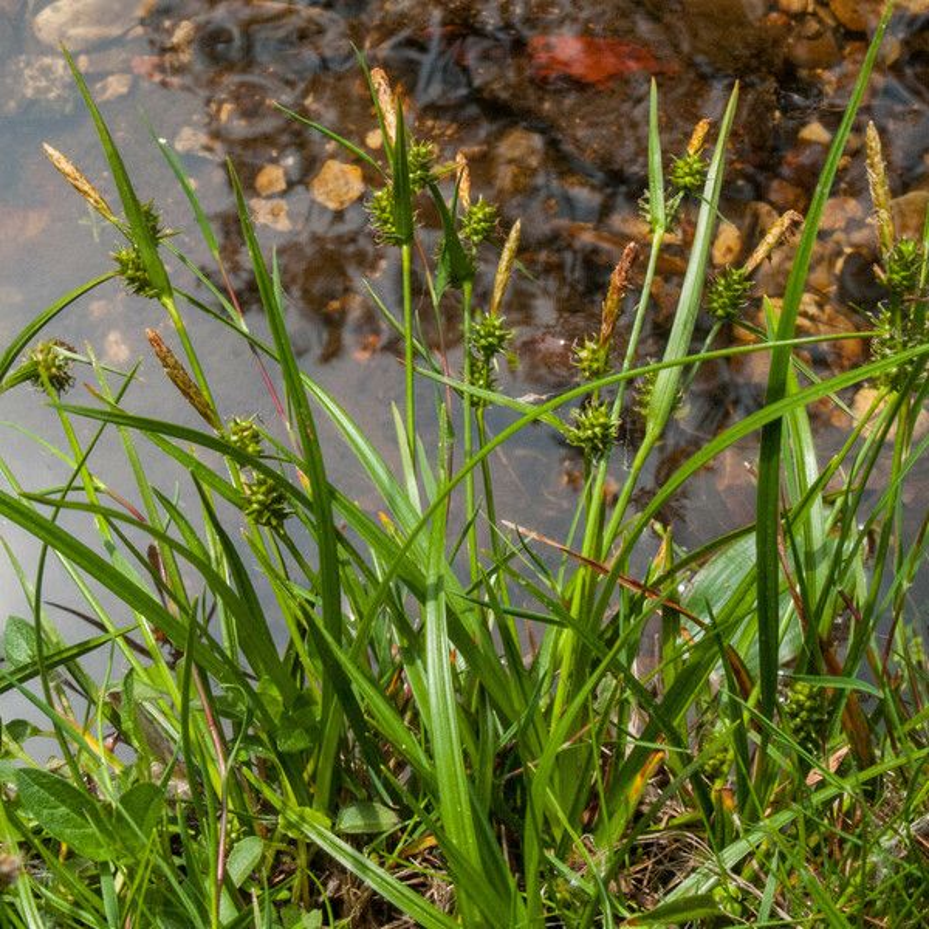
Tell me how wide the brown spikelet located at (878, 189) is. Answer in cm.
Answer: 0.3
Guess the length of the brown spikelet located at (878, 189). Answer in cm.
Answer: 2.0
How far does the broad green leaf located at (65, 813) lie from the point of view of this shot? Answer in cm.
Answer: 28.5
How long is the green grass blade located at (126, 195) please? Answer in cm.
Answer: 3.9
